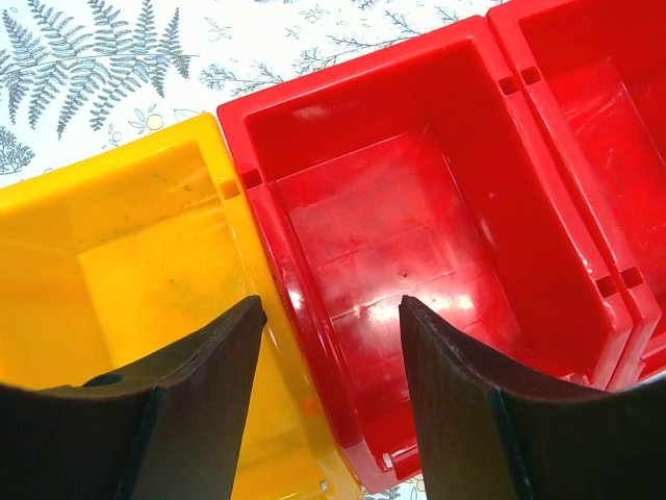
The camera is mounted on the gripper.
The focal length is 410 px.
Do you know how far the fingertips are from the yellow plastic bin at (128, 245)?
Measured from the fingertips, the yellow plastic bin at (128, 245) is 14.6 cm away.

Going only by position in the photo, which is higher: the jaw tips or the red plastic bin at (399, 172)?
In the photo, the red plastic bin at (399, 172) appears higher than the jaw tips.

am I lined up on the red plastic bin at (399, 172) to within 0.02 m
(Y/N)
N

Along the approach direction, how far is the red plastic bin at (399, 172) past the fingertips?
Along the gripper's pointing direction, the red plastic bin at (399, 172) lies ahead of the fingertips by 11.0 cm.

